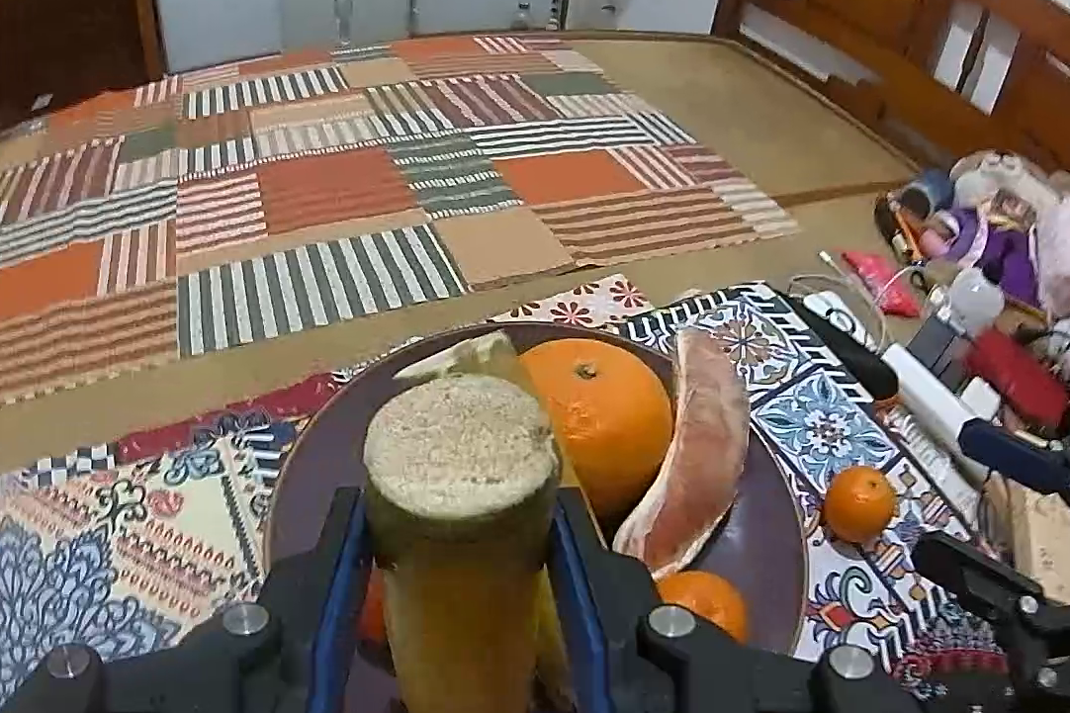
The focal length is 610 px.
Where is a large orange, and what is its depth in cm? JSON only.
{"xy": [606, 403], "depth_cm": 19.4}
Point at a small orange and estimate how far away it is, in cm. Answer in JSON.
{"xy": [858, 501], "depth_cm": 21.0}
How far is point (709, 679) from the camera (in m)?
0.06
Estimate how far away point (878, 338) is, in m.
0.60
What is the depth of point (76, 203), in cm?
71.1
